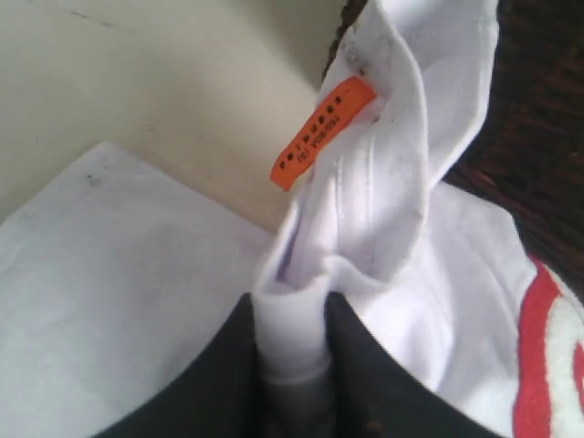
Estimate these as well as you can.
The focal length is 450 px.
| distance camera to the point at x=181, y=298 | 25 centimeters. |
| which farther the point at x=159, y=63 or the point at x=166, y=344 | The point at x=159, y=63. |
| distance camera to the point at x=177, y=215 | 28 centimeters. |
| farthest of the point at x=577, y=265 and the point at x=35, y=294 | The point at x=577, y=265. |
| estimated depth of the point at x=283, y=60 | 39 centimeters. |
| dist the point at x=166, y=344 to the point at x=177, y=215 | 8 centimeters. |
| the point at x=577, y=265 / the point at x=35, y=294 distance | 31 centimeters. |
